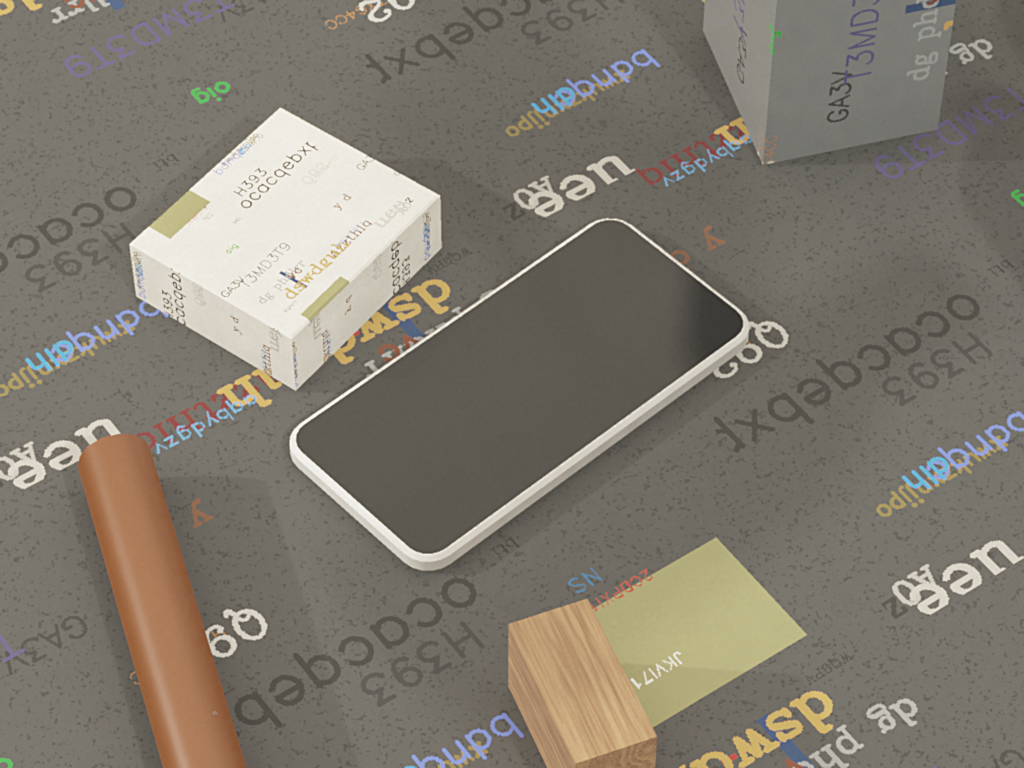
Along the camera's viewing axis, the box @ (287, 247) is 1152 millimetres out.
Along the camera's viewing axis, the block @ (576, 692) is 1026 millimetres out.
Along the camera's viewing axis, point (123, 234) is 1196 millimetres out.
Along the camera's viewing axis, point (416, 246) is 1173 millimetres out.
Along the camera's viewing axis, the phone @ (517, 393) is 1137 millimetres out.
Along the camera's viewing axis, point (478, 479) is 1113 millimetres out.
